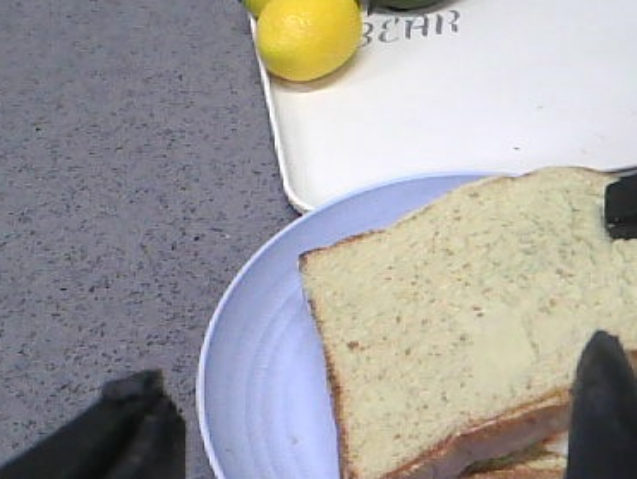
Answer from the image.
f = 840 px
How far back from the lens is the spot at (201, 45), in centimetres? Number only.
58.6
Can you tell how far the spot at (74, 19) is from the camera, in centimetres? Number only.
62.7
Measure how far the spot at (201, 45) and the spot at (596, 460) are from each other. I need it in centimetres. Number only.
52.2
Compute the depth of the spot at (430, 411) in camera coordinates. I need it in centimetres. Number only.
29.7
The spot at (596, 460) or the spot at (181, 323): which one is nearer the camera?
spot at (596, 460)
